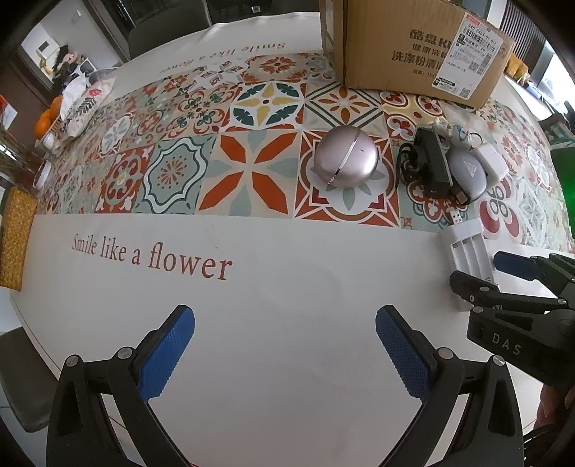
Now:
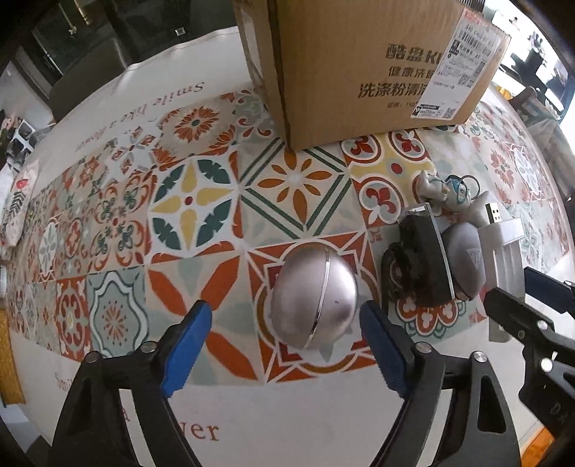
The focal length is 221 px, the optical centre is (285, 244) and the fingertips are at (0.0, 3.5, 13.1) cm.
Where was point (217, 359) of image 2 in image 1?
[258, 194]
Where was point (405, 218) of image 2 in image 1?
[416, 132]
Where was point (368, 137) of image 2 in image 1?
[399, 94]
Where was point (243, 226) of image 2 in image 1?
[303, 118]
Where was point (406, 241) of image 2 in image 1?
[416, 146]
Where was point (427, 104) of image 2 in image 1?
[445, 79]
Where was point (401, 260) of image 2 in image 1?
[412, 156]
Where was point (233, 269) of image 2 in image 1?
[290, 139]
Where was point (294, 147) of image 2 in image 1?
[346, 85]
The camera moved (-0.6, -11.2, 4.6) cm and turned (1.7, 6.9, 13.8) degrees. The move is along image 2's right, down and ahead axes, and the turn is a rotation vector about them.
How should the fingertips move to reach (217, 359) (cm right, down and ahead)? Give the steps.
Same point in image 1: (258, 194)
Lens distortion: too large to triangulate
Estimated depth ≈ 13.9 cm
Right of the camera ≈ -4.9 cm
Down from the camera ≈ 8.3 cm
From the fingertips = (right, down, depth) - fingertips = (-4.9, 8.3, 13.9) - (0.0, 3.5, 13.1) = (-4.9, 4.8, 0.8) cm
Between the fingers? no
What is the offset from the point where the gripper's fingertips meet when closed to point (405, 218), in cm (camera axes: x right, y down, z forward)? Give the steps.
Same point in image 1: (416, 132)
Lens distortion: too large to triangulate
Estimated depth ≈ 13.7 cm
Right of the camera ≈ 8.3 cm
Down from the camera ≈ -1.8 cm
From the fingertips = (right, down, depth) - fingertips = (8.3, -1.8, 13.7) - (0.0, 3.5, 13.1) = (8.3, -5.3, 0.6) cm
Between the fingers? no
